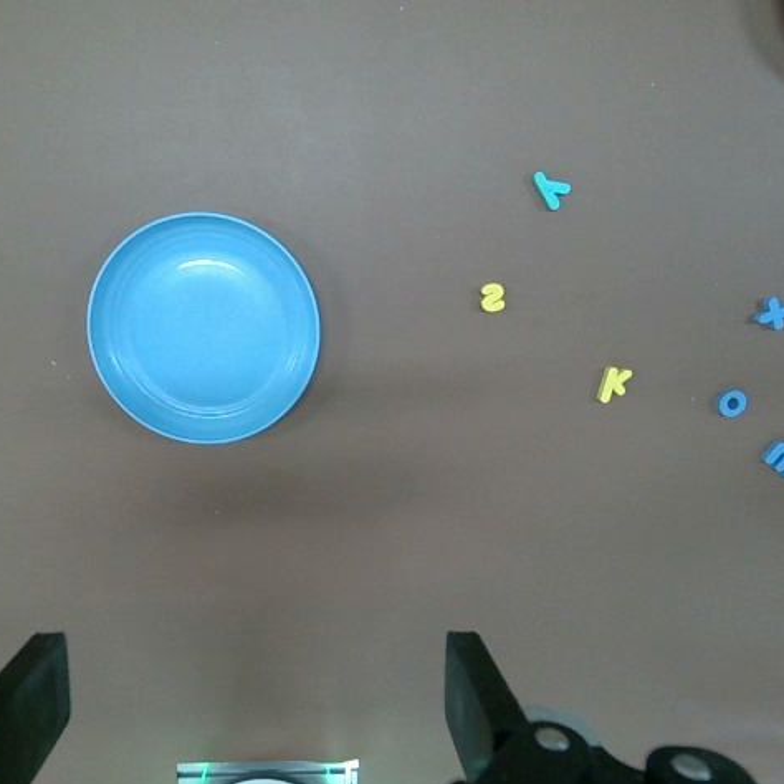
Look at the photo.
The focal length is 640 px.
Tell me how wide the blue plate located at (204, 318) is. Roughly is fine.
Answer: approximately 20 centimetres
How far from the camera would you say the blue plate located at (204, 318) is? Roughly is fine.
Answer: approximately 56 centimetres
